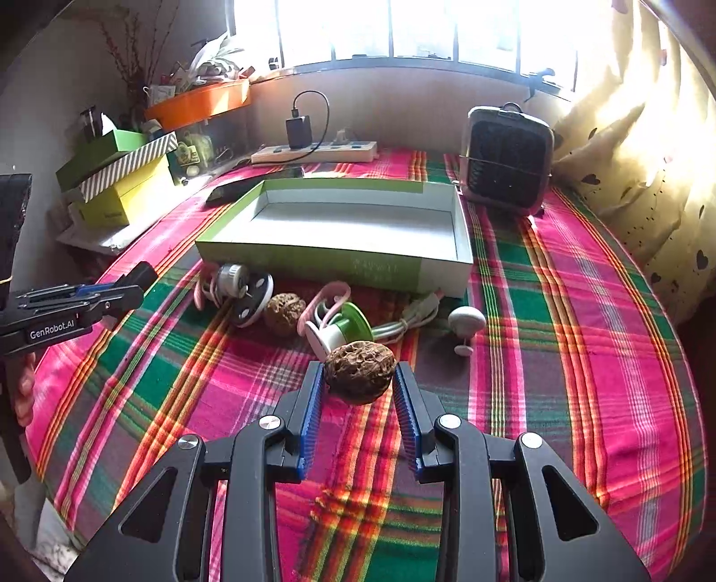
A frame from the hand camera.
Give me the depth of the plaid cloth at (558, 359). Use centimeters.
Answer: 15.8 cm
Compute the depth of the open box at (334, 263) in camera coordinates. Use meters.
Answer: 0.206 m
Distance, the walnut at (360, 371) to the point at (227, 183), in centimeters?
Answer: 44.3 cm
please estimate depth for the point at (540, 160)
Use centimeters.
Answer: 23.7 cm
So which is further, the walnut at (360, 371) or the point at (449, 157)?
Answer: the point at (449, 157)
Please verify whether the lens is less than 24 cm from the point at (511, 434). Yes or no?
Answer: yes
